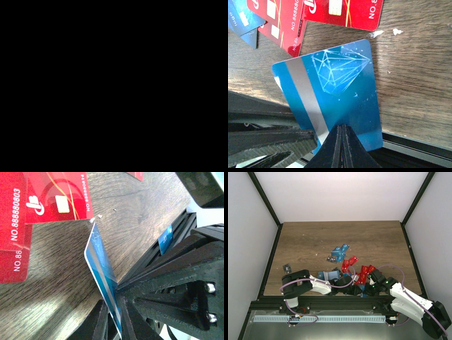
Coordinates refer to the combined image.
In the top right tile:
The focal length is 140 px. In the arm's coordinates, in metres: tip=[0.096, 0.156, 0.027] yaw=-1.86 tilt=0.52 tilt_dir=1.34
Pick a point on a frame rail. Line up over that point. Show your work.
Frame rail: at (410, 147)
Spot straight below the gripper: (353, 117)
Gap right in the image ≈ 0.046 m
Gap up in the image ≈ -0.024 m
Image right, in the arm's axes = (cos(yaw), sin(yaw)) = (cos(-1.86), sin(-1.86)) = (-0.285, -0.958)
Image up, in the arm's axes = (-sin(yaw), cos(yaw)) = (0.958, -0.285)
Move = gap right × image right + gap up × image up = 0.046 × (-0.285, -0.958) + (-0.024) × (0.958, -0.285) = (-0.036, -0.037) m
Target = tip + move = (0.096, 0.156) + (-0.036, -0.037) = (0.060, 0.119) m
Distance to move = √((-0.036)² + (-0.037)²) = 0.052 m
Lined up already (within 0.02 m)? 0.052 ≥ 0.02, so no
